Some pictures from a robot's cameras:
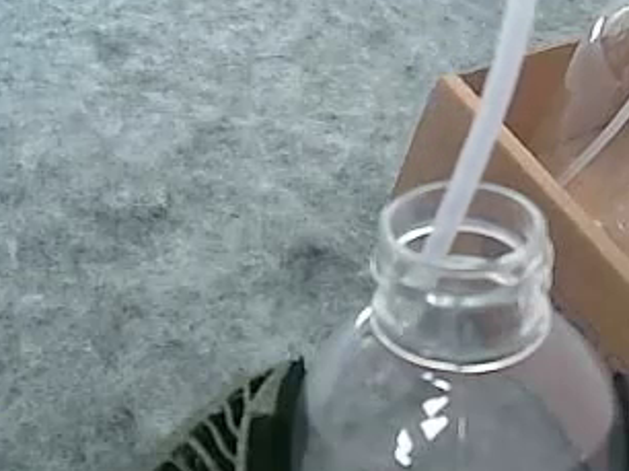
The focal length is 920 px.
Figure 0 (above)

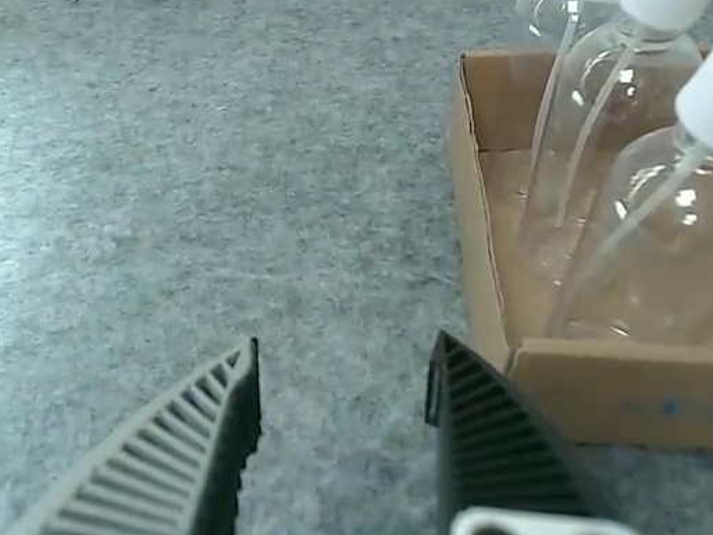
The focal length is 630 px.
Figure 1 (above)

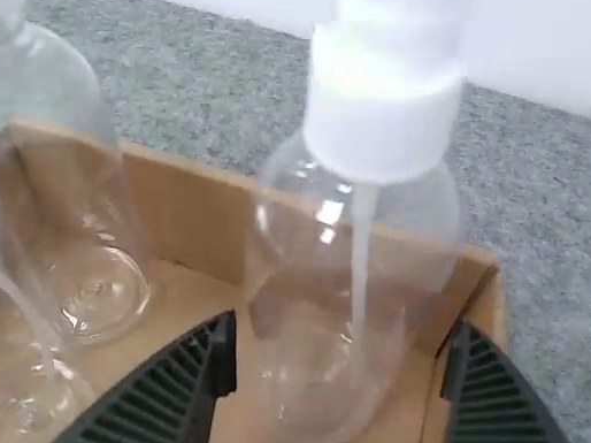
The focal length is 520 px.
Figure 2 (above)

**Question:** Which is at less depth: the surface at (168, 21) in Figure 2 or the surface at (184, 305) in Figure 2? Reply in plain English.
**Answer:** The surface at (184, 305) in Figure 2 is closer.

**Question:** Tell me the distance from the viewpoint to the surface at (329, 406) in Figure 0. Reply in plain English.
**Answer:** Maybe 119 mm.

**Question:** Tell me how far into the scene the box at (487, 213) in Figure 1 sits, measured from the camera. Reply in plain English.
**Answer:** The box at (487, 213) in Figure 1 sits about 216 mm away.

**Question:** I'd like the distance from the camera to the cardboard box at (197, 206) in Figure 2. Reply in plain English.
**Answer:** Depth: 166 mm.

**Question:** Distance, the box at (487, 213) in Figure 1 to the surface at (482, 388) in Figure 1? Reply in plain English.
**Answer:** The distance is about 111 mm.

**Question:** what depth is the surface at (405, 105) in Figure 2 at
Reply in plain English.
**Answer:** Roughly 68 mm.

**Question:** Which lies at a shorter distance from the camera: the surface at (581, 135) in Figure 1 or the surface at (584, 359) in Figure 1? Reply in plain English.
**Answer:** I'd say the surface at (584, 359) in Figure 1.

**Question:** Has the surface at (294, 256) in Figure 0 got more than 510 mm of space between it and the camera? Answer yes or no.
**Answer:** No.

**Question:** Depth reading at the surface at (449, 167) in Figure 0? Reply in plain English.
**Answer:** Roughly 240 mm.

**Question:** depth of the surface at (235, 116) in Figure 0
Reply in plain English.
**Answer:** About 292 mm.

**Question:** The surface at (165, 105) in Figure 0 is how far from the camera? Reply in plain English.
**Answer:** Estimated at 289 mm.

